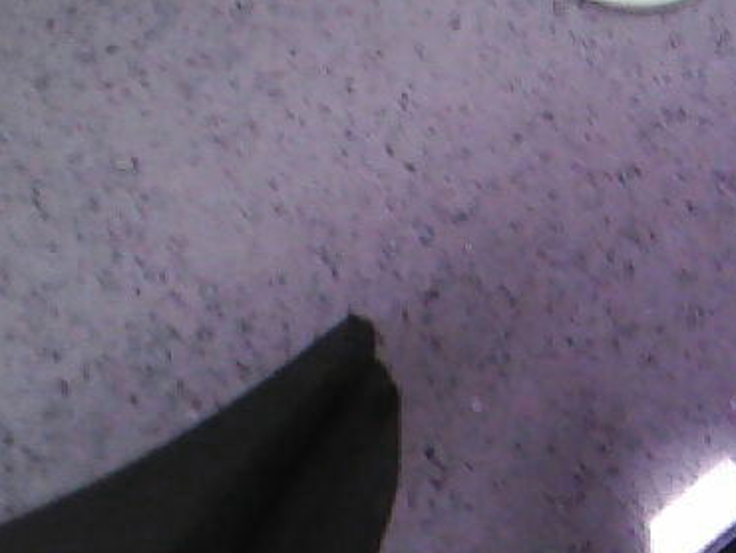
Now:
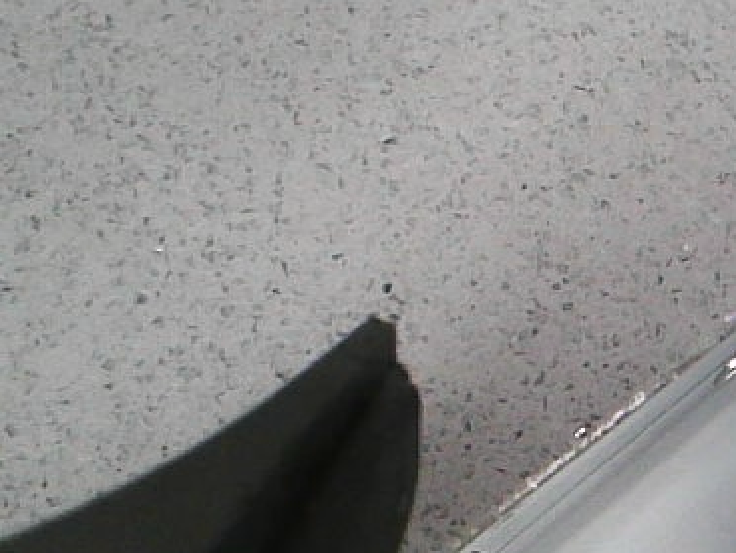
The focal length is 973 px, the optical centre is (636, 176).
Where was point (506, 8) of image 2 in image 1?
[554, 147]
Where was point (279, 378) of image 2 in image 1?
out of view
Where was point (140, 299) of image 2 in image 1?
hidden
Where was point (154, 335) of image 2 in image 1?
hidden
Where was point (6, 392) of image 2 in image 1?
out of view
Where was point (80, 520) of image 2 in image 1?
on the gripper
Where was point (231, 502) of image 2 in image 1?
on the gripper
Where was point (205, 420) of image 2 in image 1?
out of view
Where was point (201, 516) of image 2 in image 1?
on the gripper
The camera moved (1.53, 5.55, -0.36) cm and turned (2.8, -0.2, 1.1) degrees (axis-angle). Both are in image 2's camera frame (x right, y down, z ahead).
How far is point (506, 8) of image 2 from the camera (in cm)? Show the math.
Match in image 1: (554, 147)
Lens distortion: small
With the camera's turn undone = (554, 147) rotated by (-2.8, 0.2, -1.1) degrees = (557, 196)
Parallax in y = 196 - 8 = 188 px
Pixels from centre = 196 - 176 = 20 px
Depth = (focal length * move down - pixels from centre * move ahead) / parallax = (973 * 5.55 - 20 * (-0.36)) / 188 = (5400.15 - (-7.2)) / 188 = 5407.35 / 188 = 28.8 cm
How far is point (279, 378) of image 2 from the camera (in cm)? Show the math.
Match in image 1: out of view, so can't triangulate
Depth ~ 24.4 cm
